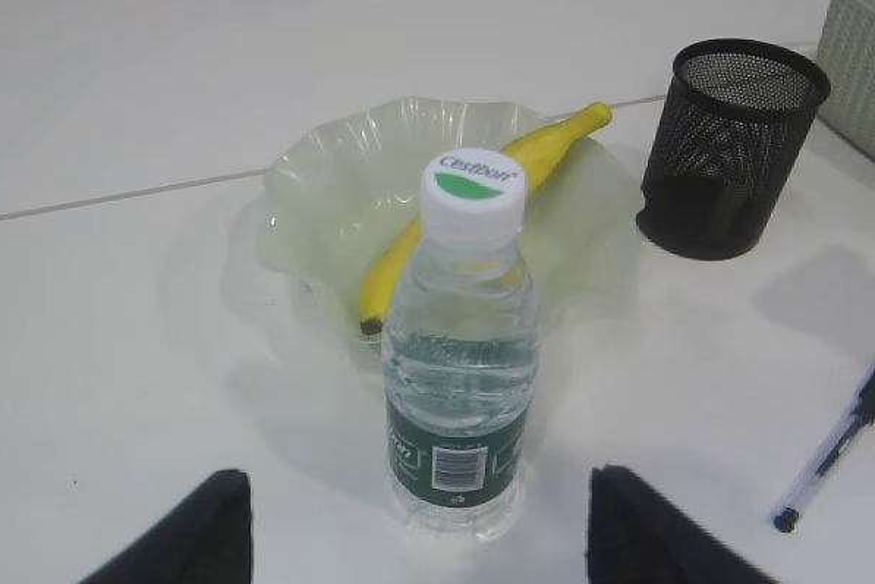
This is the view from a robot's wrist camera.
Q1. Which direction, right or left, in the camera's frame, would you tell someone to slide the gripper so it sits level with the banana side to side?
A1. Right

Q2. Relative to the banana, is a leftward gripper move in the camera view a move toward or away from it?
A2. Away from

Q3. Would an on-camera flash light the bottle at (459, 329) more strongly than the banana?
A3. Yes

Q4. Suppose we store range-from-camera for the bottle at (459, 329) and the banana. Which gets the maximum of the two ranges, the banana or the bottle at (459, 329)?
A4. The banana

